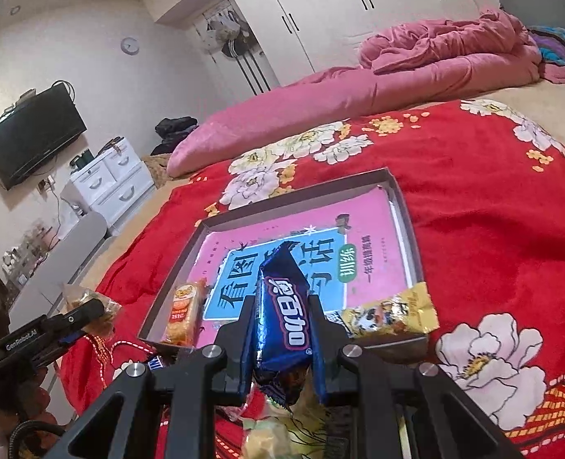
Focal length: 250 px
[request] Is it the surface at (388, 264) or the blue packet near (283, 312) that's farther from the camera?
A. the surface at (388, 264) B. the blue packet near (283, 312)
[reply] A.
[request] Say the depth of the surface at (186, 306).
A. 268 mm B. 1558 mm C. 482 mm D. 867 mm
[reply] A.
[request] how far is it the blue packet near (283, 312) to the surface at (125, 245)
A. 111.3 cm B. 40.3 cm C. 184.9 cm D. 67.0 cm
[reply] D.
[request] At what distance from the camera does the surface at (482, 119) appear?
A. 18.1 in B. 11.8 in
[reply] B.
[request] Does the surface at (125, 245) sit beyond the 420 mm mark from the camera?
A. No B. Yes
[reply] B.
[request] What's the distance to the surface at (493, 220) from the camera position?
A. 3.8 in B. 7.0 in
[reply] B.
